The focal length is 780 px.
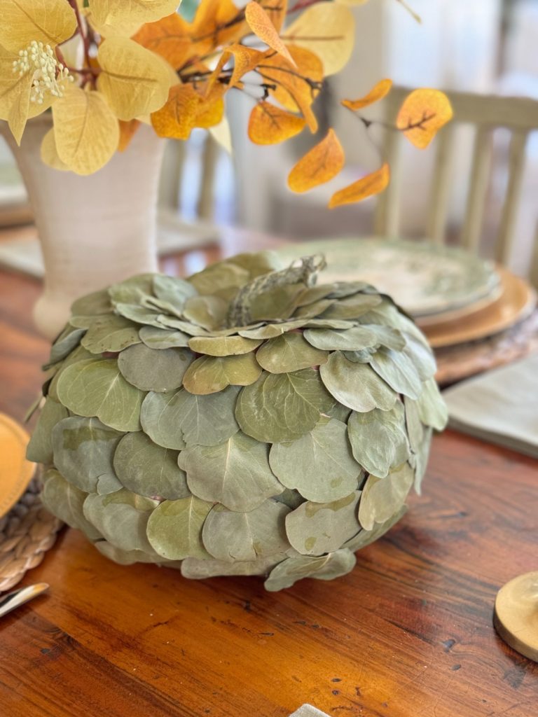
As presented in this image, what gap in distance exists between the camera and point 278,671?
1.59ft

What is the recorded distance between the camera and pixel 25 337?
1036 millimetres

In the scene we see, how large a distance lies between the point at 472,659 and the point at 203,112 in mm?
416

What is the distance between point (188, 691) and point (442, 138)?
121 centimetres

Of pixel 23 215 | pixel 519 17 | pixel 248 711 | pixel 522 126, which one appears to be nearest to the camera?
pixel 248 711

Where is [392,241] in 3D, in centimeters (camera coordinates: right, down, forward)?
(19, -18, 119)

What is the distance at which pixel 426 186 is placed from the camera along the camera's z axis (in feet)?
11.9

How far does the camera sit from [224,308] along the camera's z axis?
62cm

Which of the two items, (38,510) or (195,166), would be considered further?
(195,166)

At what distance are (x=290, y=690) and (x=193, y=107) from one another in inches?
15.5

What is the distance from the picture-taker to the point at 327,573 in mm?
545

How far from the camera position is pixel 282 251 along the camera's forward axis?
1.13 meters

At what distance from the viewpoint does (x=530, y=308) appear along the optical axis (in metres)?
1.00

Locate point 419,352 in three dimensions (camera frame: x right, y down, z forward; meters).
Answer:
(0.11, 0.00, 0.58)

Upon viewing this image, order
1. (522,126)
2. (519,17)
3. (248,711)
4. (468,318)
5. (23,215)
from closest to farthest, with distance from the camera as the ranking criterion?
(248,711), (468,318), (522,126), (23,215), (519,17)

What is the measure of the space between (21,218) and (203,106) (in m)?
1.12

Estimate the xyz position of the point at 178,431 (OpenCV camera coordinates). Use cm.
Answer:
(-6, 5, 49)

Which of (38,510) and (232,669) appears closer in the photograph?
(232,669)

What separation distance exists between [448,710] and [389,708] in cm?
3

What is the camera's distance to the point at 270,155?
342 cm

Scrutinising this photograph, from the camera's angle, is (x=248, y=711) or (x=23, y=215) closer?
(x=248, y=711)

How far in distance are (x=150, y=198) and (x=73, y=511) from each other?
0.34 meters

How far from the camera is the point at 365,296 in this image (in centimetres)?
59
